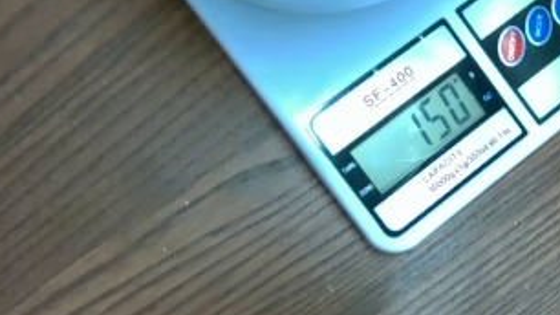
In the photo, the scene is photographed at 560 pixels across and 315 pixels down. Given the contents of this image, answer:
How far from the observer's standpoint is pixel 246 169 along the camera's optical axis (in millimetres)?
242

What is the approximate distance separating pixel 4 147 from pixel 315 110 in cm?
12.2

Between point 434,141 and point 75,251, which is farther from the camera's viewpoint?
point 75,251

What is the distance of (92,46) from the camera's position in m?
0.26

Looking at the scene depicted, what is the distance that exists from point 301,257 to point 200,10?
0.10m

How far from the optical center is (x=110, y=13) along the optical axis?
0.848 feet

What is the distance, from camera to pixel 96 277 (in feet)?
0.79

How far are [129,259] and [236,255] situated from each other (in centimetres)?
4.0

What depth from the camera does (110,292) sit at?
0.24m

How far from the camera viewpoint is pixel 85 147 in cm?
25.0

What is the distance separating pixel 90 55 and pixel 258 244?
0.332 feet

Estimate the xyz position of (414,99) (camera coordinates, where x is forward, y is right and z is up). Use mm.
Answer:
(221, 51, 22)

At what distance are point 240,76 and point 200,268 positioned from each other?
0.08m

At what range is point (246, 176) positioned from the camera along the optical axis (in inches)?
9.50

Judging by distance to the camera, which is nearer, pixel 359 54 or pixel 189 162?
pixel 359 54

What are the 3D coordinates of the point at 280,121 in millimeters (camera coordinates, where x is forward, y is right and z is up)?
(226, 1, 13)

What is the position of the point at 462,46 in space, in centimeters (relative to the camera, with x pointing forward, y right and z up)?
(22.2, 7.0, 4.3)

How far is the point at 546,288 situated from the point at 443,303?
42 millimetres

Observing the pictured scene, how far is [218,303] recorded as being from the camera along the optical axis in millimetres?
234

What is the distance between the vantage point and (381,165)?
219 millimetres

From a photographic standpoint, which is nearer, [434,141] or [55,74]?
[434,141]
